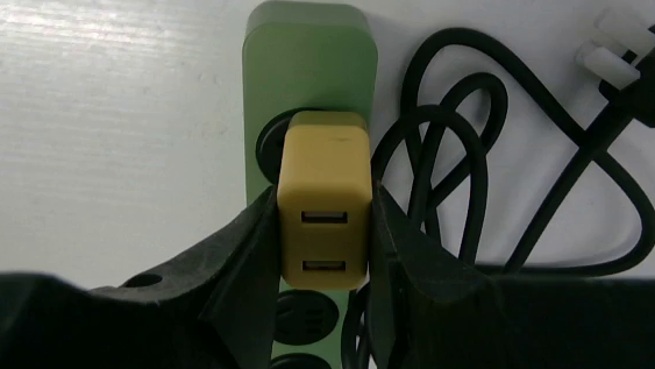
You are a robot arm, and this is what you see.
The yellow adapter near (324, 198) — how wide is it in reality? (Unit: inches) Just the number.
1.0
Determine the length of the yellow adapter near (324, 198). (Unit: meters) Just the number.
0.055
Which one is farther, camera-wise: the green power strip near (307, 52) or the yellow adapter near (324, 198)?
green power strip
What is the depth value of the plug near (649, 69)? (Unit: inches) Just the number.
6.5
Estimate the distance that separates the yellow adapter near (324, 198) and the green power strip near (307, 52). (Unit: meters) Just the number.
0.052
